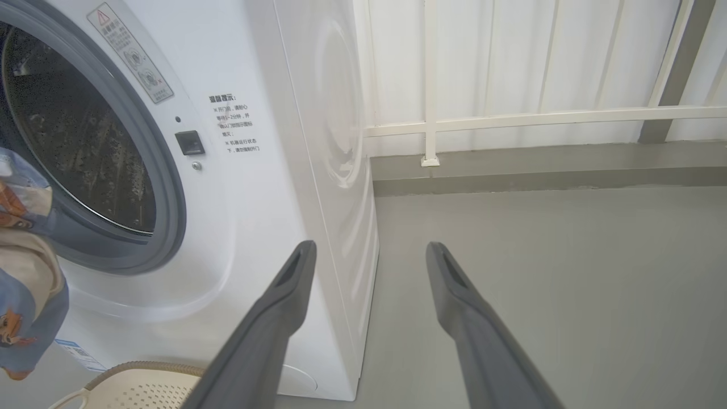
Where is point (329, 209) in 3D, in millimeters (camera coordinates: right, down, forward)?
(-34, 6, 328)

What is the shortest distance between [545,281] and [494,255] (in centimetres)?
12.3

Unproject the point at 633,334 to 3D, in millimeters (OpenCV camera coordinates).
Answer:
(490, 229, 463)

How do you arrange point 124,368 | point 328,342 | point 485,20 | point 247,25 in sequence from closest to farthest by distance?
point 247,25
point 328,342
point 124,368
point 485,20

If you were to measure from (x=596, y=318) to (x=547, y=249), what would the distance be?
8.02 inches

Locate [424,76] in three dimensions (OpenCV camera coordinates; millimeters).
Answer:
(215, -415, 882)

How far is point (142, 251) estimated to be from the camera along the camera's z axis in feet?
1.130

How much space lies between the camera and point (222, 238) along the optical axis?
0.991 ft

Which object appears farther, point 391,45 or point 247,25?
point 391,45

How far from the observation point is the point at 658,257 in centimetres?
59.5

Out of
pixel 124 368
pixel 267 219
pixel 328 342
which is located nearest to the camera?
pixel 267 219

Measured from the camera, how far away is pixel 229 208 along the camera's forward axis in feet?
0.885

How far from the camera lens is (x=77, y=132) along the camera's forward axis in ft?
1.561

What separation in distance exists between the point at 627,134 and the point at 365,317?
1196mm

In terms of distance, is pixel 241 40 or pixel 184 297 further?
pixel 184 297

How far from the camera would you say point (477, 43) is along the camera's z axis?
844mm

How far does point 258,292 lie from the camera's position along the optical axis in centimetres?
31.8

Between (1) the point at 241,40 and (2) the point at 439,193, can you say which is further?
(2) the point at 439,193

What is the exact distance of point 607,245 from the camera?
2.154 feet

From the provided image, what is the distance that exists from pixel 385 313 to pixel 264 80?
1.690 feet

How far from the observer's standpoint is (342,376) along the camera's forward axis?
1.269ft

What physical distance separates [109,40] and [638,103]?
135.8cm

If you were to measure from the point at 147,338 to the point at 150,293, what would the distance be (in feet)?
0.309
